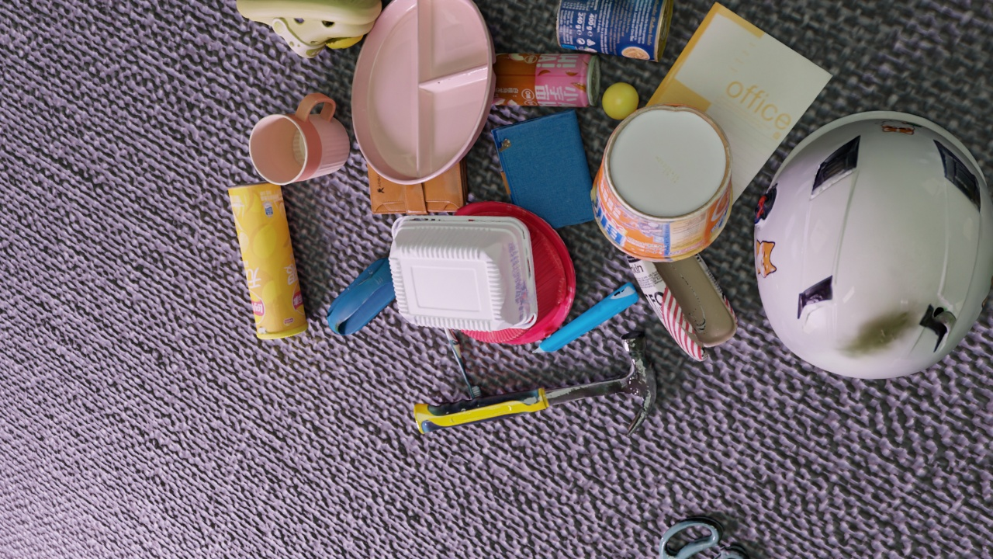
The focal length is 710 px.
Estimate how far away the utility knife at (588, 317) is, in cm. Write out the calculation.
Edges: (536, 352), (634, 287)
Actual size across the line of sight ≈ 14.6 cm
Apparent size = √((634 - 536)² + (352 - 287)²) = 118 px
Depth = focal length × actual size / apparent size = 710 × 14.6 / 118 = 87.8 cm
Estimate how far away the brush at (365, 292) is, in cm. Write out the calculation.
Edges: (330, 328), (390, 269)
Actual size across the line of sight ≈ 11.2 cm
Apparent size = √((390 - 330)² + (328 - 269)²) = 84 px
Depth = focal length × actual size / apparent size = 710 × 11.2 / 84 = 94.7 cm
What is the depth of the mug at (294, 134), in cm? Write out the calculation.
Edges: (252, 163), (344, 127)
Actual size across the line of sight ≈ 12.4 cm
Apparent size = √((344 - 252)² + (163 - 127)²) = 99 px
Depth = focal length × actual size / apparent size = 710 × 12.4 / 99 = 88.9 cm
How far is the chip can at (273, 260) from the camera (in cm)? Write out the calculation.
Edges: (252, 184), (283, 338)
Actual size across the line of sight ≈ 21.5 cm
Apparent size = √((283 - 252)² + (338 - 184)²) = 157 px
Depth = focal length × actual size / apparent size = 710 × 21.5 / 157 = 97.2 cm
